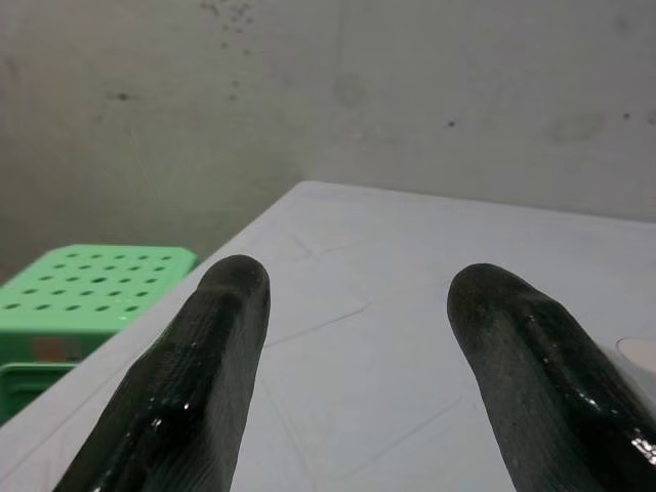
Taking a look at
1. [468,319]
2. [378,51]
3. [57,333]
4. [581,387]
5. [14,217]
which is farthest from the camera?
[14,217]

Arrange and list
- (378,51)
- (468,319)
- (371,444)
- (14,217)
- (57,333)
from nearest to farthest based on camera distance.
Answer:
1. (468,319)
2. (371,444)
3. (57,333)
4. (378,51)
5. (14,217)

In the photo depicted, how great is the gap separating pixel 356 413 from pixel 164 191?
0.765 m

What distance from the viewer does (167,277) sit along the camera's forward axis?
2.320 feet

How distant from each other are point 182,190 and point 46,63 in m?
0.357

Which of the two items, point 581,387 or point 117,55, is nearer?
point 581,387

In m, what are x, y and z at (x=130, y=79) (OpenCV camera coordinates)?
(-0.398, -0.330, 0.813)

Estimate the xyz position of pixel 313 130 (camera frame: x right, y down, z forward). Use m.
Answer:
(-0.041, -0.228, 0.817)

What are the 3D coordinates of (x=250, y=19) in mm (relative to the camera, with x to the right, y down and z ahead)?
(-155, -424, 773)

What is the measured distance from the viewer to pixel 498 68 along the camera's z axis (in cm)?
79.1

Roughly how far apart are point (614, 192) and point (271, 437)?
2.816 ft

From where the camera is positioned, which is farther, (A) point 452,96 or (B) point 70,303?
(A) point 452,96

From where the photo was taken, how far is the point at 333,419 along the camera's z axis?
23.4 centimetres

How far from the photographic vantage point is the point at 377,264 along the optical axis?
443mm

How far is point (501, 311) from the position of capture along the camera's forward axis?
8.0 cm

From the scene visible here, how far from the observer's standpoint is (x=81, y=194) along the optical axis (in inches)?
35.74

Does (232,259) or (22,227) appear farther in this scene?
(22,227)

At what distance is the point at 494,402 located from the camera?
82mm

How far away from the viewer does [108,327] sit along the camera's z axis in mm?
557

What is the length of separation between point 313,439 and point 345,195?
59.8 centimetres

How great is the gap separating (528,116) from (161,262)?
743 millimetres

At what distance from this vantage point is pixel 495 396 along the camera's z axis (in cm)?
8.1

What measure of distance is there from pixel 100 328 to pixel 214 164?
407 millimetres
